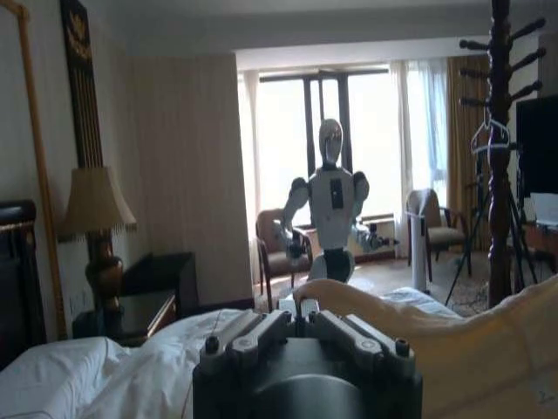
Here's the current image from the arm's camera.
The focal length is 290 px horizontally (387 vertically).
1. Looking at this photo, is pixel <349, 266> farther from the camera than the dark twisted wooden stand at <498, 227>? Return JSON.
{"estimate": true}
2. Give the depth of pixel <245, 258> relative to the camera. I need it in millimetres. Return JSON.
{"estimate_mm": 3359}
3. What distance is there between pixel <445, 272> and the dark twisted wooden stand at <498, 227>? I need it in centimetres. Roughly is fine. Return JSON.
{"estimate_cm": 294}
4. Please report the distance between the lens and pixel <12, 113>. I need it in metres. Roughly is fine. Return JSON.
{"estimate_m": 1.46}
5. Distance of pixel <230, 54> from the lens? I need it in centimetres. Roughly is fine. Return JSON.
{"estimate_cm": 330}
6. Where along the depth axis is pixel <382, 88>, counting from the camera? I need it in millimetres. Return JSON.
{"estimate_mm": 4746}
